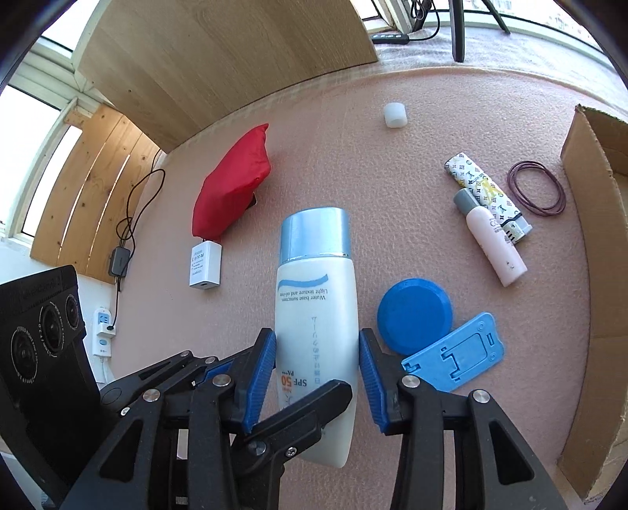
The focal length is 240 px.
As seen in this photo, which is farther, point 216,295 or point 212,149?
point 212,149

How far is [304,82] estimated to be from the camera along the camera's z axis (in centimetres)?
28.4

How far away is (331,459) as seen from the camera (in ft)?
0.34

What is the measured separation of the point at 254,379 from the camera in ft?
0.26

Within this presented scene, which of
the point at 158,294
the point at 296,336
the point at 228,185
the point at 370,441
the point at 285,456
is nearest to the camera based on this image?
the point at 285,456

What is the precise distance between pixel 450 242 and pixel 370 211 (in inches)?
2.65

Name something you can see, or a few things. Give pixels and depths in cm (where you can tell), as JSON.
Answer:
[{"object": "pink worktop", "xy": [353, 156], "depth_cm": 20.6}, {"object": "small pink bottle", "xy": [490, 239], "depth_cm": 12.0}, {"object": "blue round lid", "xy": [413, 316], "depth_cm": 14.0}, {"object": "cardboard box", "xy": [596, 274]}, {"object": "sunscreen bottle", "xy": [316, 314], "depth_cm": 11.1}, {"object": "blue phone stand", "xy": [455, 362], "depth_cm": 12.1}]

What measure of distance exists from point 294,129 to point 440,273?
0.23 m

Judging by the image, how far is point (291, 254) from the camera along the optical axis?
0.12 metres

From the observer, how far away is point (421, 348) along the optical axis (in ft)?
0.44

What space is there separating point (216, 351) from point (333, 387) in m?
0.18

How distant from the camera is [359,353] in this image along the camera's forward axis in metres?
0.11

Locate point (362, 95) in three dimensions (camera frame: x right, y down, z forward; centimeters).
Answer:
(5.5, -20.3, 22.2)

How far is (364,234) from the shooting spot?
182 millimetres

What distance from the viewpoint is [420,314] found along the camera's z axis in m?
0.14

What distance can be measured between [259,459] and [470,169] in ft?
0.68

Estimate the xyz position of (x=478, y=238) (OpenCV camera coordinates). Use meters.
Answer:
(0.105, -0.021, 0.130)

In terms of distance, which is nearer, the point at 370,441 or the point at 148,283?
the point at 370,441
